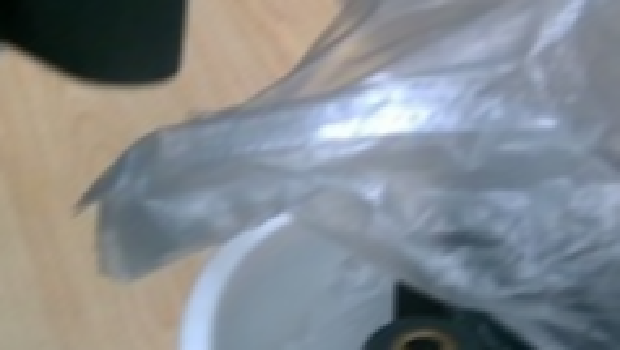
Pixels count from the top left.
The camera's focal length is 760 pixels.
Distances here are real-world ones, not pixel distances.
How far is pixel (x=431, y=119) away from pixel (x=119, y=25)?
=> About 4.0 centimeters
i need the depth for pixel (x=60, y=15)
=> About 9.6 centimeters
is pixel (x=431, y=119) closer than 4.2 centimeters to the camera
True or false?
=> False
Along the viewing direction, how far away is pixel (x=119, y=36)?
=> About 9.8 centimeters
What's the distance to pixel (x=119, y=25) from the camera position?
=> About 9.7 centimeters
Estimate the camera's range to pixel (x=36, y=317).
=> About 34.6 centimeters
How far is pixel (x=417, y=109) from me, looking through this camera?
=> About 8.7 centimeters
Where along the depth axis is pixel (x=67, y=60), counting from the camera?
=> About 10.2 centimeters
